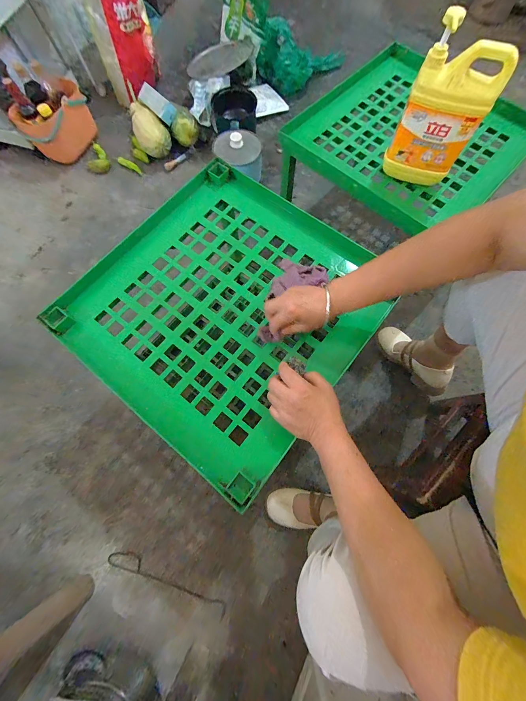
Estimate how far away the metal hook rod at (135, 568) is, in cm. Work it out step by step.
Edge pixels: (109, 554), (226, 608)
True size ≈ 33.4 cm
Apparent size = √((226 − 109)² + (608 − 554)²) = 129 px
Focal length ≈ 260 px
Depth = focal length × true size / apparent size = 260 × 33.4 / 129 = 67.3 cm
